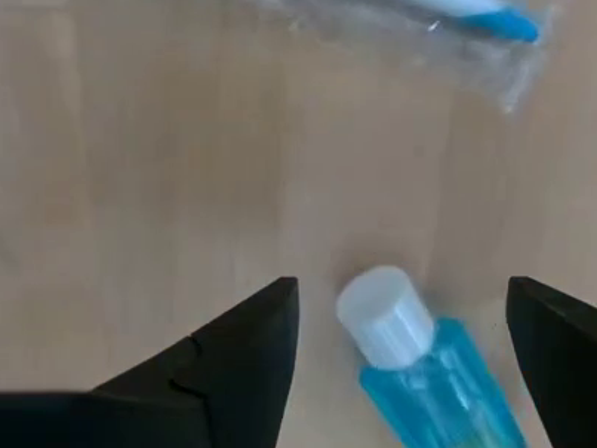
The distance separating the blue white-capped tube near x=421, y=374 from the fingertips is 4.2 centimetres.
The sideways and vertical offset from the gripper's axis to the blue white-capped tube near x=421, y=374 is 0.8 centimetres to the right and 3.7 centimetres down.
